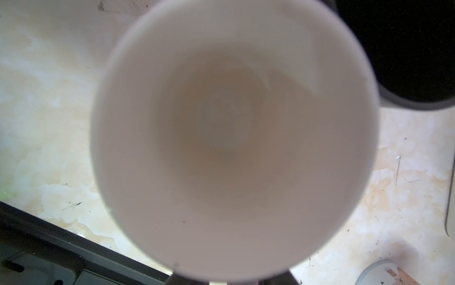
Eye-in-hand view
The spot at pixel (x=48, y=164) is 0.0 centimetres above the table.
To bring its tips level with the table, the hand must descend 6.1 centimetres.
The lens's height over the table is 14.5 centimetres.
